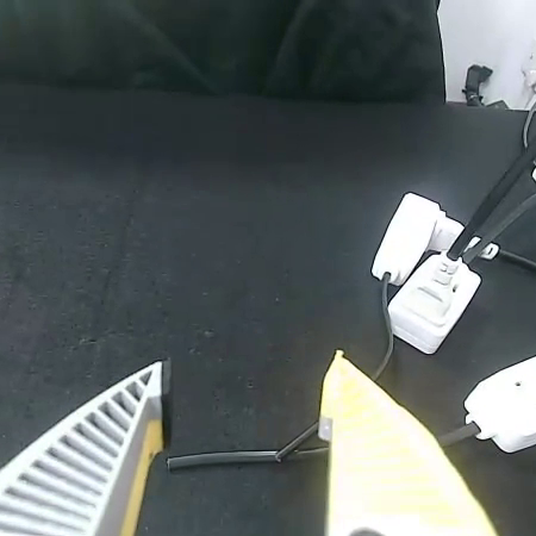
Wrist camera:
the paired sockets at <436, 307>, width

About 3.0 cm, judging by the image.

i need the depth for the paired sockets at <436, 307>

The camera is 25.5 cm from the paired sockets at <436, 307>.

